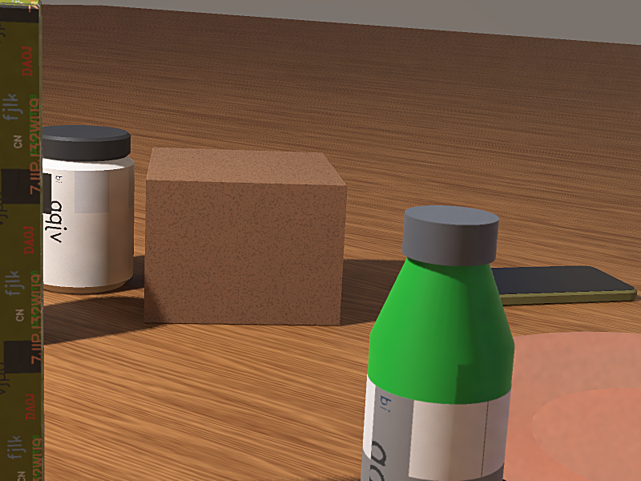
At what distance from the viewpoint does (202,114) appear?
5.564 feet

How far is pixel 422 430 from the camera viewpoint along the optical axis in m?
0.350

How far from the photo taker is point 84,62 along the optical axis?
252.4 centimetres

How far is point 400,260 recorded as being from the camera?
0.863 metres

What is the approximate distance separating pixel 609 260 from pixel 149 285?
1.315ft

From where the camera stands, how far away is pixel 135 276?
77.7 cm

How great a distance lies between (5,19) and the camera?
0.328m

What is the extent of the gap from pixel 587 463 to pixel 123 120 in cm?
118.2

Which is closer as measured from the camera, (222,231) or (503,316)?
(503,316)

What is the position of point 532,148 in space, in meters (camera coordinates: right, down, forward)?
(0.284, -0.123, 1.507)

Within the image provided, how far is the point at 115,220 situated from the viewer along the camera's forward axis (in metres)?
0.726

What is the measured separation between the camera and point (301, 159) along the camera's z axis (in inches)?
29.69

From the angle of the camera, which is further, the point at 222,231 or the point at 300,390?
the point at 222,231

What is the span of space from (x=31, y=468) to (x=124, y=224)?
384mm

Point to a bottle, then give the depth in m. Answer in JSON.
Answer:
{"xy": [440, 356], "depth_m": 0.344}

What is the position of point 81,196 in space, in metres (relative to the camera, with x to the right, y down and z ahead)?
(-0.151, -0.028, 0.710)

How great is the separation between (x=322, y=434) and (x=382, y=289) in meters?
0.264
